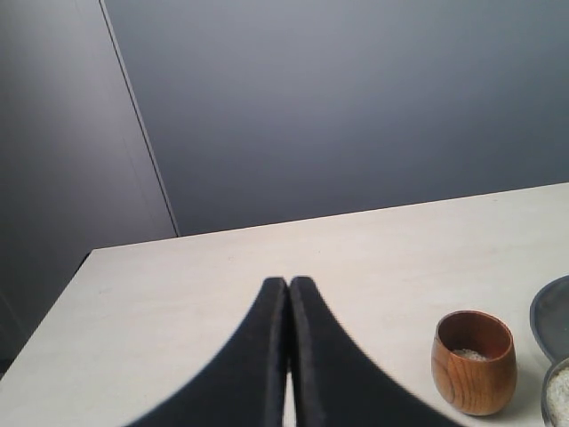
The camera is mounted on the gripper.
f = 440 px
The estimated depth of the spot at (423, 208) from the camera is 31 inches.
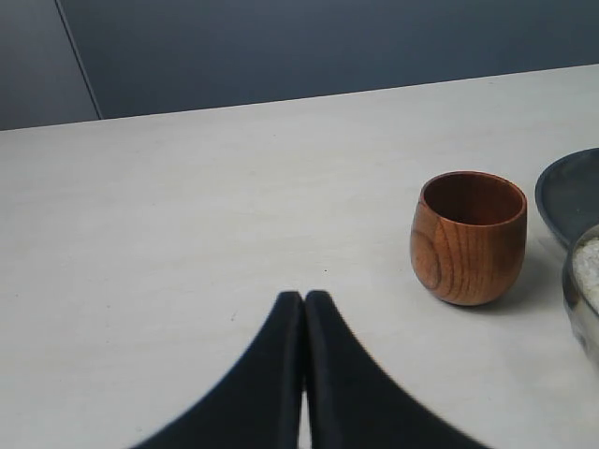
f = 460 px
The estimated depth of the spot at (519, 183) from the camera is 18 inches.
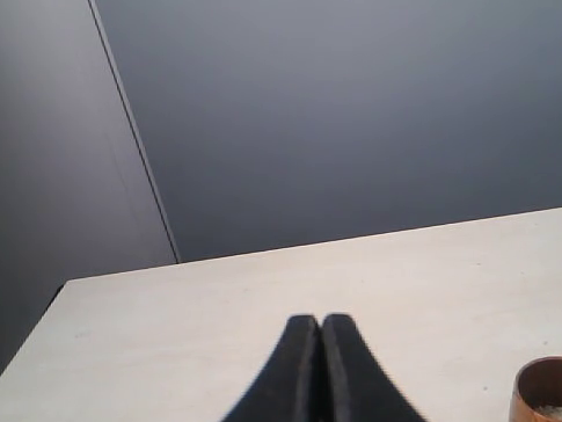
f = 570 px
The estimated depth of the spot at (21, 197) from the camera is 45 inches.
